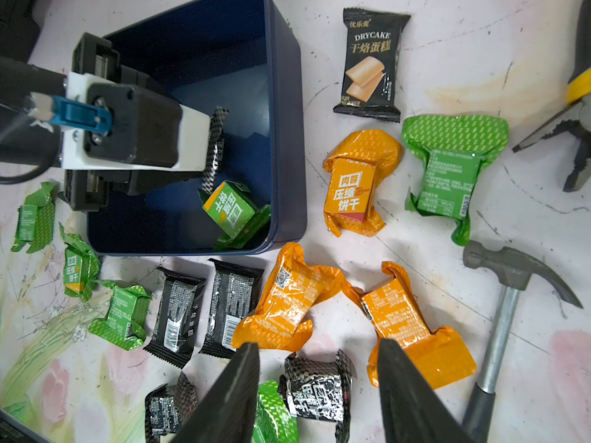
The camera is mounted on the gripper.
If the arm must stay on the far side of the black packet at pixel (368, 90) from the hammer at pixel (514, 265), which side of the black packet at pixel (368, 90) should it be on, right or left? left
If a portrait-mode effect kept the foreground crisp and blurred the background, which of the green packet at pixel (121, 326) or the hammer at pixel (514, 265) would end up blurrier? the green packet
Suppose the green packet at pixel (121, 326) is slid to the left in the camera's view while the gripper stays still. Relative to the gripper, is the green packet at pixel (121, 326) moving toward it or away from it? away from it
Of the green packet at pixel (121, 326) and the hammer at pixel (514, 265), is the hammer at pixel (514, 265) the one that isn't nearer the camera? no
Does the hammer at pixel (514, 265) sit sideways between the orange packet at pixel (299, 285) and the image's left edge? no
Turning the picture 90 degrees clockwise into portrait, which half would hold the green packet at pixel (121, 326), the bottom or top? top
